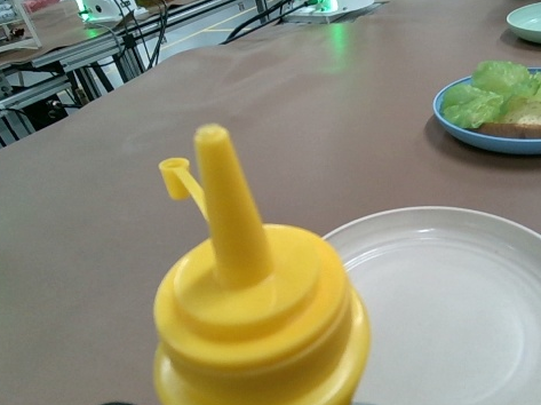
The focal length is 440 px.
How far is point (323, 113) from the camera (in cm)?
59.9
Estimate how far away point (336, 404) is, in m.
0.094
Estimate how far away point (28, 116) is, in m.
1.307
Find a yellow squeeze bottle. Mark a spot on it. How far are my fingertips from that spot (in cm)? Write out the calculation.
Where the fingertips would meet: pixel (304, 387), depth: about 16.4 cm
Yellow squeeze bottle: pixel (263, 322), depth: about 8.7 cm
Forward = object depth - fingertip depth = 8.7 - 16.4 = -7.7 cm
Right of the fingertips: about -0.3 cm
Down from the fingertips: about -4.1 cm
Total distance = sqrt(forward^2 + right^2 + down^2) = sqrt((-7.7)^2 + (-0.3)^2 + (-4.1)^2) = 8.7 cm
